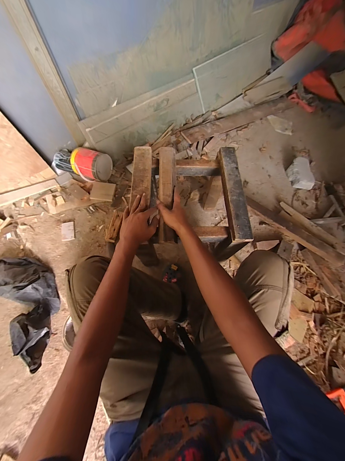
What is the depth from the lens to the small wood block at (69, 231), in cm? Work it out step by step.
Opposite edges: (68, 222), (68, 241)
Physical size parallel to the image plane ≈ 9.9 cm
Size in the image = 241 − 222 = 19 px
Focal length ≈ 170 px
Distance from the camera = focal length × physical size ÷ size in the image = 170 × 9.9 ÷ 19 = 88.6 cm
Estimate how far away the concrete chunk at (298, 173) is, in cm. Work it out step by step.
Opposite edges: (300, 156), (300, 189)
Physical size parallel to the image plane ≈ 21.1 cm
Size in the image = 189 − 156 = 33 px
Distance from the camera = focal length × physical size ÷ size in the image = 170 × 21.1 ÷ 33 = 108.7 cm
